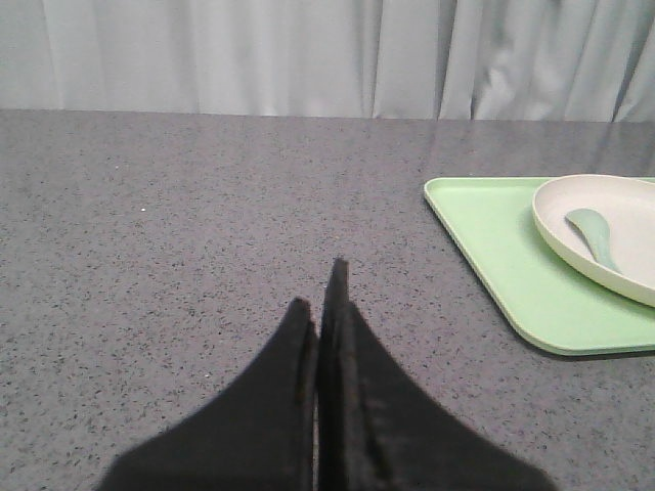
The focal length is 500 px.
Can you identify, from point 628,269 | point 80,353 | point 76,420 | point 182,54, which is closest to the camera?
point 76,420

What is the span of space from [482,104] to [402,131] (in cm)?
16.5

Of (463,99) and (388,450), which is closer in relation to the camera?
(388,450)

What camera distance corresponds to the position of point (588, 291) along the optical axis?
1.387 ft

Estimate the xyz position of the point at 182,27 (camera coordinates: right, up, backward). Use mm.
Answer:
(-194, 261, -674)

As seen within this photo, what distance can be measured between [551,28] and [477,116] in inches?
6.35

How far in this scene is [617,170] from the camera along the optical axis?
2.187 feet

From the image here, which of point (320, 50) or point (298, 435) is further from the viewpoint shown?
point (320, 50)

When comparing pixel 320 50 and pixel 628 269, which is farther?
pixel 320 50

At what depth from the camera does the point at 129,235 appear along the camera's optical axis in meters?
0.446

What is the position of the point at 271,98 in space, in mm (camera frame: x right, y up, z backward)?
(-84, 184, -744)

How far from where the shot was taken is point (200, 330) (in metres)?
0.352

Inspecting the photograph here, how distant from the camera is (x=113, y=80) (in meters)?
0.690

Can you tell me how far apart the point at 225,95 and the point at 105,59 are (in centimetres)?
16.1

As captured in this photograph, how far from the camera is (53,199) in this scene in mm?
489

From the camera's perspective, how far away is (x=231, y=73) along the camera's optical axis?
28.21 inches

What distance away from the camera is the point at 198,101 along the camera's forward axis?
2.390 ft

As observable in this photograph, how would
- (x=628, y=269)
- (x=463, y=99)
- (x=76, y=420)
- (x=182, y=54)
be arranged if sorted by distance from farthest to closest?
(x=463, y=99)
(x=182, y=54)
(x=628, y=269)
(x=76, y=420)

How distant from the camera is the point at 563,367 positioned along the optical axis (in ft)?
1.144

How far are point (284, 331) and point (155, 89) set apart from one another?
683 mm

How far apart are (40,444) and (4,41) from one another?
568 millimetres

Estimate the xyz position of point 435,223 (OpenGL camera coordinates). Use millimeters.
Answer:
(108, -1, -506)

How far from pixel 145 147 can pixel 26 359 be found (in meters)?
0.345
